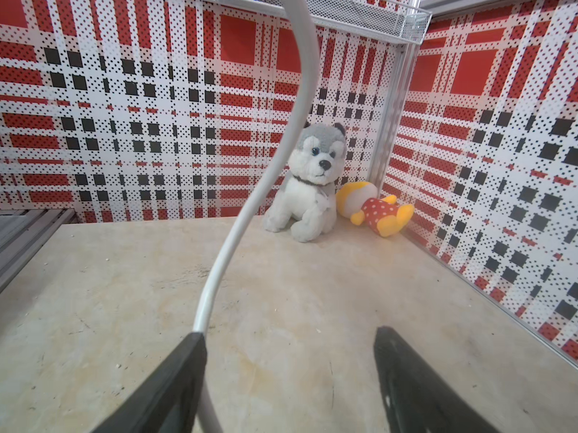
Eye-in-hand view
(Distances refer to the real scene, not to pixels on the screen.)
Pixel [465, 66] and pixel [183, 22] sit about 55.5 cm from each other.
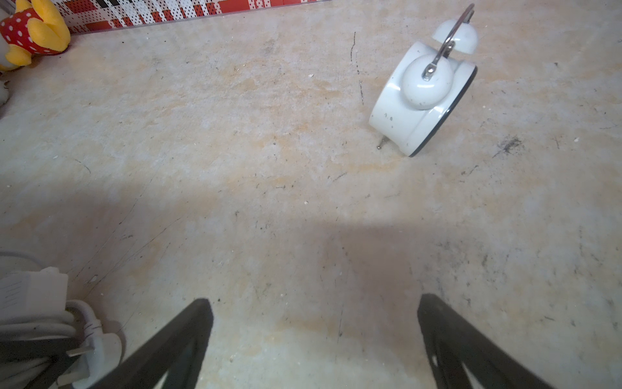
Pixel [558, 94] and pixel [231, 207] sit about 37.6 cm from each other.
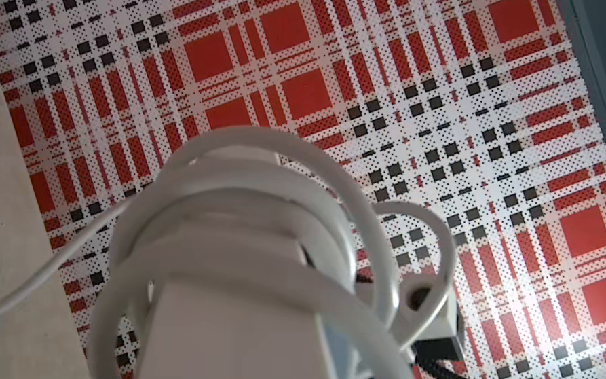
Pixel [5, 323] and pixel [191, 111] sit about 42.0 cm from each other.
